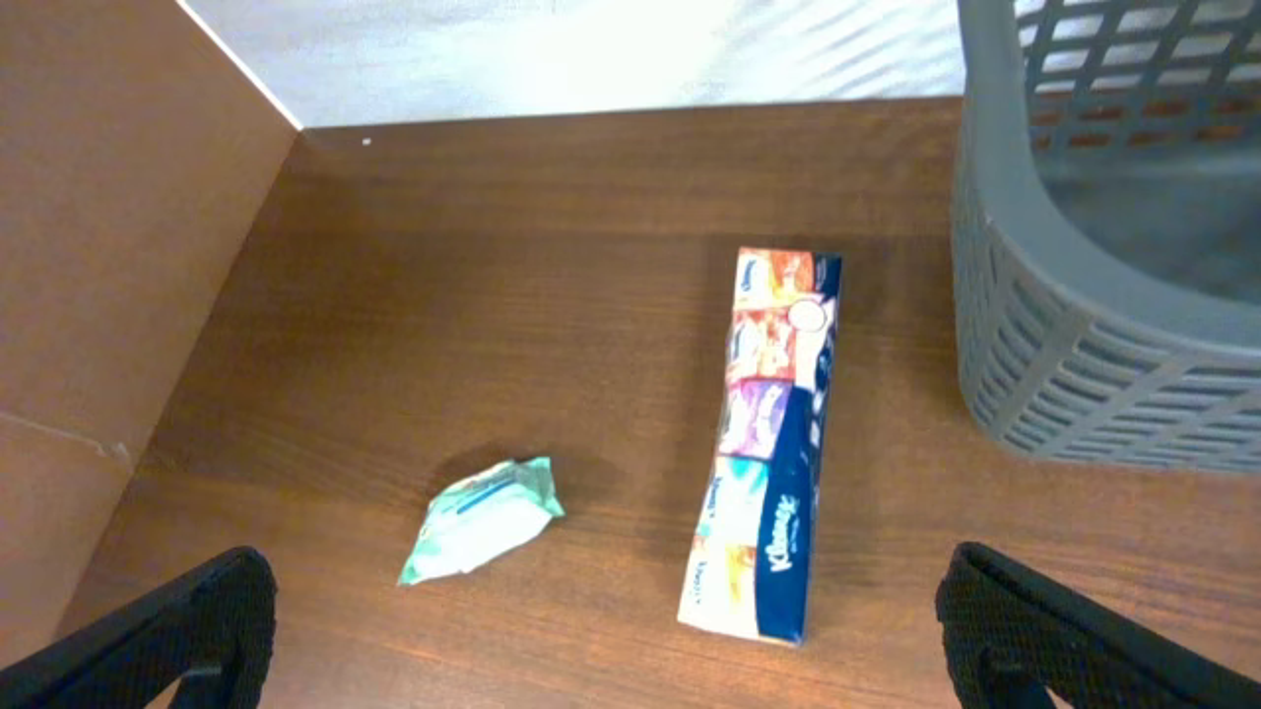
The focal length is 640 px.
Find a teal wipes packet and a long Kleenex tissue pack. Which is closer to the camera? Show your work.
Teal wipes packet: at (497, 509), depth: about 45.0 cm
Long Kleenex tissue pack: at (745, 581), depth: about 38.3 cm
Compare the depths: 38.3 < 45.0
Closer: long Kleenex tissue pack
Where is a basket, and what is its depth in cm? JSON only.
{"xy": [1110, 160], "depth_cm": 44.4}
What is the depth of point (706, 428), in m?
0.49
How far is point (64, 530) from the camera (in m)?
0.56
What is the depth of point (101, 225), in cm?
57.0
